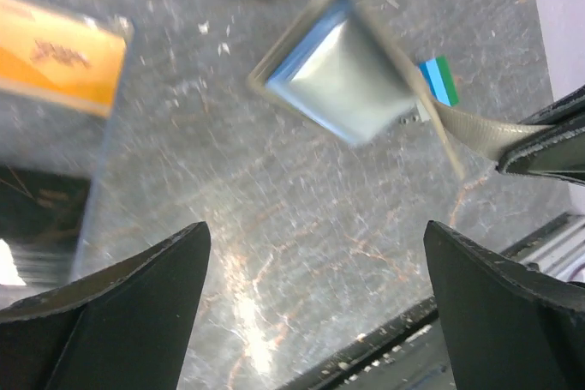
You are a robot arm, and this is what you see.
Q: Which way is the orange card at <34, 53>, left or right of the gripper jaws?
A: Going by the photo, left.
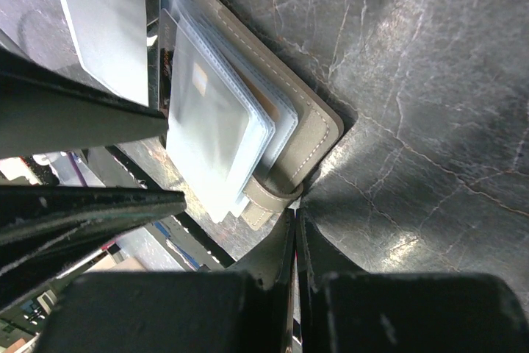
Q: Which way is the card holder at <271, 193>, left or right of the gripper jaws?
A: Going by the photo, left.
